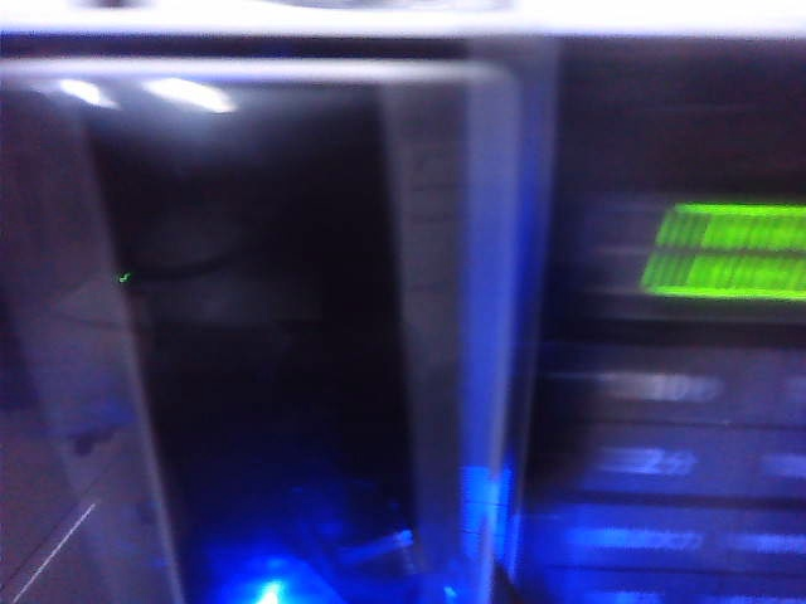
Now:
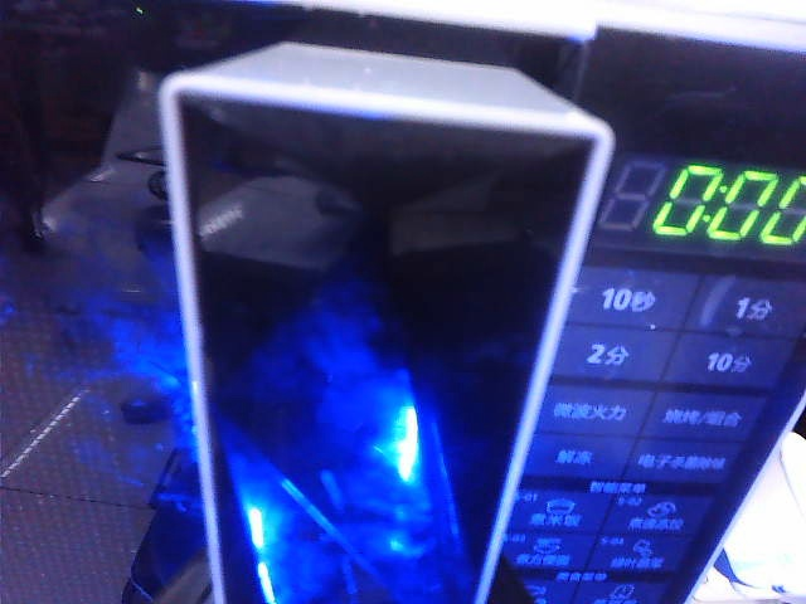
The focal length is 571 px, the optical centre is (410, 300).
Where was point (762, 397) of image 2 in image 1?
out of view
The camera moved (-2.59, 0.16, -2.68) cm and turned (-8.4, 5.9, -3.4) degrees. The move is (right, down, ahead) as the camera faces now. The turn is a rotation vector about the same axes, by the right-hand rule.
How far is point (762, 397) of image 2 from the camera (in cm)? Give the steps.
Match in image 1: out of view, so can't triangulate
Depth by eye ≈ 13.7 cm
